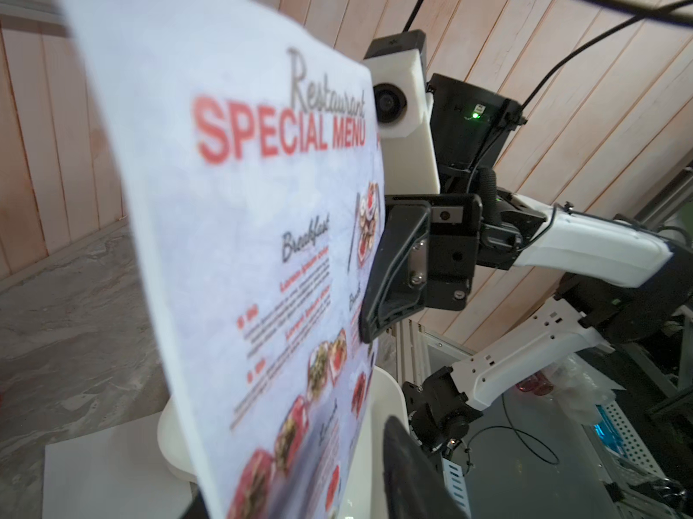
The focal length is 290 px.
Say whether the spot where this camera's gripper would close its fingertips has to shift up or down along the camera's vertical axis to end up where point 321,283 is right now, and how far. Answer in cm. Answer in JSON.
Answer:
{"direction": "up", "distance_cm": 4.6}

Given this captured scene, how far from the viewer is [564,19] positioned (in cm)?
55.7

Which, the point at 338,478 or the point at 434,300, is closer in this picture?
the point at 338,478

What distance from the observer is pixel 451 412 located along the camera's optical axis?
480 millimetres

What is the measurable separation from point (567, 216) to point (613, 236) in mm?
65

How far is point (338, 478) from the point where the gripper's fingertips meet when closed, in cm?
3.8

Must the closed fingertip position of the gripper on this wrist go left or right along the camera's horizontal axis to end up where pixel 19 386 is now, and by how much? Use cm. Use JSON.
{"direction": "left", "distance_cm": 41.0}

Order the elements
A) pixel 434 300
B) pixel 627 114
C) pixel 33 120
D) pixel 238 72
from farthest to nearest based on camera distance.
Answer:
1. pixel 627 114
2. pixel 33 120
3. pixel 434 300
4. pixel 238 72

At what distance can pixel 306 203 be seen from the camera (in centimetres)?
6.6

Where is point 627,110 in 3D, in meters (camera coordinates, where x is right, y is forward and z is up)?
(0.503, 0.580, 0.252)

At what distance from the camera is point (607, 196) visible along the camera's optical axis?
654mm

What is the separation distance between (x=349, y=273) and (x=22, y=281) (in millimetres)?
618

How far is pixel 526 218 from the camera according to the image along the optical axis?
27.4cm

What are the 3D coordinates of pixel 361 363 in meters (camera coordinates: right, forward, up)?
(0.006, 0.135, -0.045)

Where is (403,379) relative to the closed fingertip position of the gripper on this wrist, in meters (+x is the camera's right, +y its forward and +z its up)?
(0.130, 0.555, -0.195)

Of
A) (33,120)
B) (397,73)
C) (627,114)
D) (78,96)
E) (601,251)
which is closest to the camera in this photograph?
(397,73)

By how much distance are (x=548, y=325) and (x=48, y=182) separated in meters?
0.818

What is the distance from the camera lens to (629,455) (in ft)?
2.617

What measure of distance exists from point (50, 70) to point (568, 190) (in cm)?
94.9

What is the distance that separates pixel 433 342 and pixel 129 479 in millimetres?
686

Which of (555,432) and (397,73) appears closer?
(397,73)

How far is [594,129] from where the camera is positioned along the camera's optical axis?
0.600 metres

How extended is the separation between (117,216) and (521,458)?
1.013 m

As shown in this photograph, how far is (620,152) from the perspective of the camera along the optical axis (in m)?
0.613

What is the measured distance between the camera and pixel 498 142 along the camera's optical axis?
0.780ft

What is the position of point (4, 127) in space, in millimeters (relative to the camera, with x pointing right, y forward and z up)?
(-479, 369, 175)
